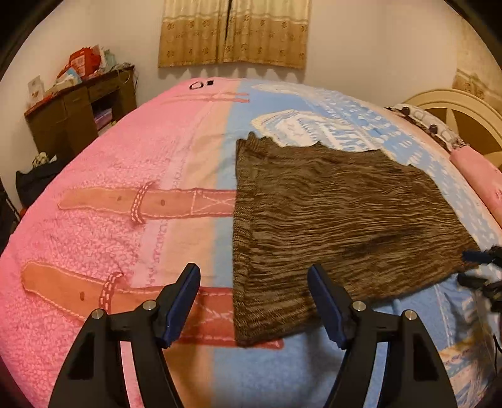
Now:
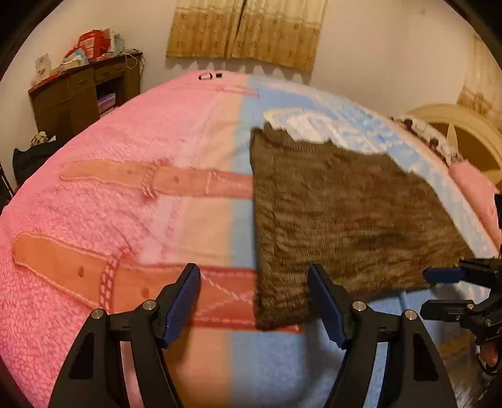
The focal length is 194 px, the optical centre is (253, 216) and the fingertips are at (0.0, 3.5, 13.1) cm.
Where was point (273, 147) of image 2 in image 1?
[257, 158]
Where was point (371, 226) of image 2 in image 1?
[359, 232]
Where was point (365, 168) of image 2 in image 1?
[355, 168]
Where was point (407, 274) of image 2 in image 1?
[400, 279]
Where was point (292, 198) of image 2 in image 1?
[271, 213]
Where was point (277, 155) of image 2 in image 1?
[260, 166]
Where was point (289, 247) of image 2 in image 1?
[265, 265]
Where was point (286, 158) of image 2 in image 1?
[270, 168]
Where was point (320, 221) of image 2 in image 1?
[301, 234]
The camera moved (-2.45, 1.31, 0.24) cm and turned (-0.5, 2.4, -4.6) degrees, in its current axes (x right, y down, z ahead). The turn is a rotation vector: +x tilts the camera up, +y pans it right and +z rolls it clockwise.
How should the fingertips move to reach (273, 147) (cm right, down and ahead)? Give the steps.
Match in image 1: (257, 158)
Lens distortion: too large to triangulate
Depth by eye ≈ 24.4 cm
Right of the camera ≈ 2.7 cm
Down from the camera ≈ -9.1 cm
From the fingertips = (right, down, depth) - fingertips = (2.7, -9.1, 24.4) - (0.0, 3.5, 13.1) = (2.7, -12.6, 11.3) cm
Between the fingers? no
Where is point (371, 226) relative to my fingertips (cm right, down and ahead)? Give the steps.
Match in image 1: (359, 232)
Lens distortion: too large to triangulate
Depth by eye ≈ 17.1 cm
Right of the camera ≈ 12.0 cm
Down from the camera ≈ 1.0 cm
From the fingertips = (right, down, depth) - fingertips = (12.0, 1.0, 17.1) - (0.0, 3.5, 13.1) = (12.0, -2.5, 4.0) cm
Between the fingers? no
